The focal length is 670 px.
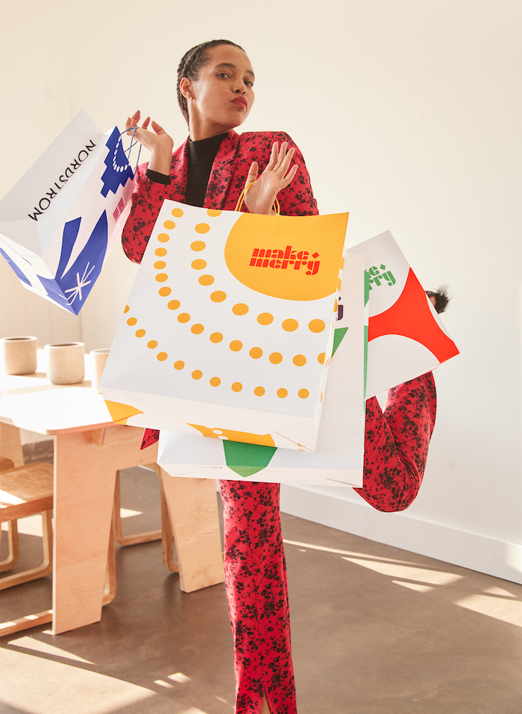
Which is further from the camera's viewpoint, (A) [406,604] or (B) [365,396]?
(A) [406,604]

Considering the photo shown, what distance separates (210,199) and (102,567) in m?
1.24

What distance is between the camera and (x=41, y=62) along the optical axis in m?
3.88

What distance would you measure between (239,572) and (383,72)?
1.96m

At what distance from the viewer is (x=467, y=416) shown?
7.88 feet

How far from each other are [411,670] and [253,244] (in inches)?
51.1

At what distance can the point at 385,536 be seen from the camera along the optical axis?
2619 millimetres

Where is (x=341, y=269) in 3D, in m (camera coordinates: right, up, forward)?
(0.12, 0.13, 0.97)

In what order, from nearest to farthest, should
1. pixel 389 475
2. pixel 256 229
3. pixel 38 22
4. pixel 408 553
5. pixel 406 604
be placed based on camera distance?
pixel 256 229 < pixel 389 475 < pixel 406 604 < pixel 408 553 < pixel 38 22

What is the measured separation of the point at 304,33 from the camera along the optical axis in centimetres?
276

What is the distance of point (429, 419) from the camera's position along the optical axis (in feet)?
4.30

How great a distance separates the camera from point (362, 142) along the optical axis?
2621 millimetres

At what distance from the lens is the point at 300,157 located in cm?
127

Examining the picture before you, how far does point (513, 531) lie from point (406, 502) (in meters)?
1.24

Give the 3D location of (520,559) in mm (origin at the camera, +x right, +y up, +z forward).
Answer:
(866, -674, 2244)

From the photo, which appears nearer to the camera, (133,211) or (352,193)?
(133,211)

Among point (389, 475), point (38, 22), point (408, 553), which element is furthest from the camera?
point (38, 22)

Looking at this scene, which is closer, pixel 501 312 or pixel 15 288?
pixel 501 312

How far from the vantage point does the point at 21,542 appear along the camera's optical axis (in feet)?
8.70

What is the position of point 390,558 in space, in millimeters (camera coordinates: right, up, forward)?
(474, -740, 2471)

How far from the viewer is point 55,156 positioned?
1.12 meters

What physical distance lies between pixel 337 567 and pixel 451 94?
1699 millimetres

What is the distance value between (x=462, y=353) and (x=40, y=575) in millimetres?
1665
